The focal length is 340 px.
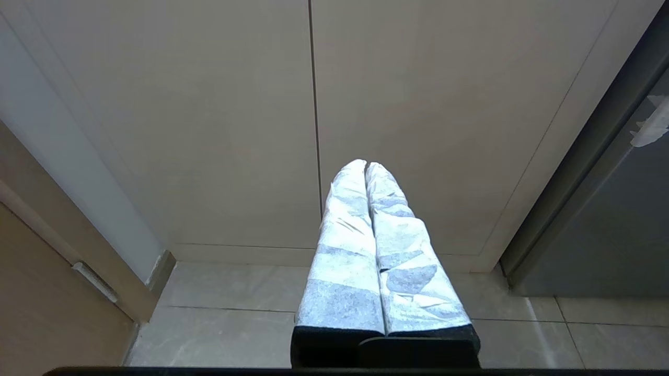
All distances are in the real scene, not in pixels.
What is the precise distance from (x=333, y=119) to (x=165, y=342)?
75.0 cm

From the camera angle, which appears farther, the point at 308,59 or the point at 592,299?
the point at 592,299

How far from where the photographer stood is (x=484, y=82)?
59.7 cm

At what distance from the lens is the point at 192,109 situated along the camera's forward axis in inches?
25.92

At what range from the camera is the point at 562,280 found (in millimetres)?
938

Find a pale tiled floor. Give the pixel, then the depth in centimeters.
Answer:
[235,324], 95.2 centimeters

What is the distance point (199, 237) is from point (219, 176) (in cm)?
28.8

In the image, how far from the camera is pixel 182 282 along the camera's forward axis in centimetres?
104.4

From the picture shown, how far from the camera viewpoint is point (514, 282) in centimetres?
98.3

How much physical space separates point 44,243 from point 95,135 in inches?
9.03

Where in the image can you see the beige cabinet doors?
(418, 105)

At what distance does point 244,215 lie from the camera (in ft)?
2.983

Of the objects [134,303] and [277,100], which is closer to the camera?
[277,100]

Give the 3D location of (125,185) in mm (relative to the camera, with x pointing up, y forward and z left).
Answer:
(15, 823, 505)

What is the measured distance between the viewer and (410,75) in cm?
59.4

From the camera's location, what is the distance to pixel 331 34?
1.787ft

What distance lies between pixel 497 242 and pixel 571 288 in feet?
0.869

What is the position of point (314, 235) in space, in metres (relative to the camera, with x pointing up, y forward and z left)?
(-0.123, 0.952, 0.055)
